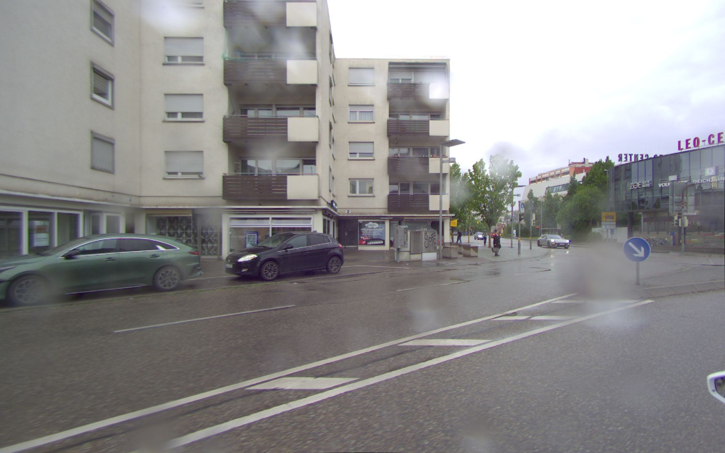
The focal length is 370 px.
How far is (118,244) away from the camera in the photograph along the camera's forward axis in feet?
29.4

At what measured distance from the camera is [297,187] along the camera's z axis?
18410mm

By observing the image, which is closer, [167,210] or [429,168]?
[167,210]

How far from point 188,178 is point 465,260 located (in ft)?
47.3

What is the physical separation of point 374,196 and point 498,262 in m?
13.1

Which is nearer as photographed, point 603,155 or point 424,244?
point 424,244

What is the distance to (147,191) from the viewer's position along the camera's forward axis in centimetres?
1875

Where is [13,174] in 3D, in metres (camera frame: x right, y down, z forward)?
(-11.34, -1.69, 11.98)

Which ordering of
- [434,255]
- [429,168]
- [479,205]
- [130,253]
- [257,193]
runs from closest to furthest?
[130,253] → [257,193] → [434,255] → [429,168] → [479,205]

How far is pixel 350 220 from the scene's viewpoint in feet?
107

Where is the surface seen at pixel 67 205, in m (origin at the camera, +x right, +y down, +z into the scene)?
(-11.38, -0.85, 14.17)

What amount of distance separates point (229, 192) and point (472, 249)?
45.5ft

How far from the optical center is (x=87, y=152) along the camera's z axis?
15187 mm

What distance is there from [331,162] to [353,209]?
12.6 feet

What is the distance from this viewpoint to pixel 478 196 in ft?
121

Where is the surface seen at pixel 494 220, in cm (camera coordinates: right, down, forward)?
(1337, -85, 3853)

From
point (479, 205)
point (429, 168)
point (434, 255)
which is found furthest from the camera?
point (479, 205)

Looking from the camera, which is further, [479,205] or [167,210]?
[479,205]

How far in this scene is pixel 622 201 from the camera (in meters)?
62.7

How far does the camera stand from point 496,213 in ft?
126

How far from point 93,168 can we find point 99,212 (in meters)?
1.84

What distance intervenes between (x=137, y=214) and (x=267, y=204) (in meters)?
6.66

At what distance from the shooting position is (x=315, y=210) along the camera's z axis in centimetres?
1880
